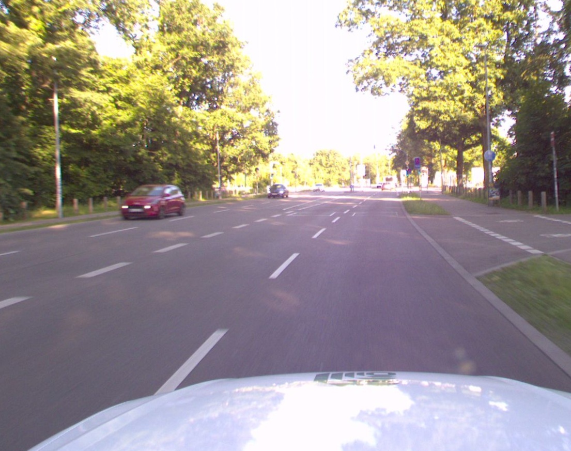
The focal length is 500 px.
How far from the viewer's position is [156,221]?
21.0 metres

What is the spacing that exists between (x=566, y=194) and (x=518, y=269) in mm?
15993

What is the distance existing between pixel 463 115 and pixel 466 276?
3295 cm

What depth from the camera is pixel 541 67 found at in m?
20.2

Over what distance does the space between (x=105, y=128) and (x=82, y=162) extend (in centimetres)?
340

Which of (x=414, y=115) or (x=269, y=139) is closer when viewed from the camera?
(x=414, y=115)

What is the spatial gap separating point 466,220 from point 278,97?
42712 mm

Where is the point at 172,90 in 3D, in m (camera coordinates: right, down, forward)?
(-9.89, -12.17, 46.09)

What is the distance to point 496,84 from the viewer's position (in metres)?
38.7

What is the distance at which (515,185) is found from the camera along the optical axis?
77.8 ft

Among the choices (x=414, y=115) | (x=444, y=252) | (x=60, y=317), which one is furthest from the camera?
(x=414, y=115)

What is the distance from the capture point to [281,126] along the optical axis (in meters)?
61.2

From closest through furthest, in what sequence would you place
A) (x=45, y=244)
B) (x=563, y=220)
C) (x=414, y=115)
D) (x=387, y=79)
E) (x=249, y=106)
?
(x=45, y=244) < (x=563, y=220) < (x=387, y=79) < (x=414, y=115) < (x=249, y=106)

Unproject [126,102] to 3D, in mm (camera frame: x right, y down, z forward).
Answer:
(-11257, -8930, 37495)

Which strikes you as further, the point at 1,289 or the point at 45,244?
the point at 45,244

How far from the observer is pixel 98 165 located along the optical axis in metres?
35.6

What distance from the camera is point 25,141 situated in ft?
83.0

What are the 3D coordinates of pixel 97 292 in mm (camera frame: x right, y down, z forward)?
(-2618, 902, 7697)

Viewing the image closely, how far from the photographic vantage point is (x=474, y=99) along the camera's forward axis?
119 ft

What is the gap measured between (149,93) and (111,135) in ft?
15.3

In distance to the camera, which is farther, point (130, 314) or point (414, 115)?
point (414, 115)

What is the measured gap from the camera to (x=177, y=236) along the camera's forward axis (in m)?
15.0

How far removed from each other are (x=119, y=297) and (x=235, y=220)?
13.8m
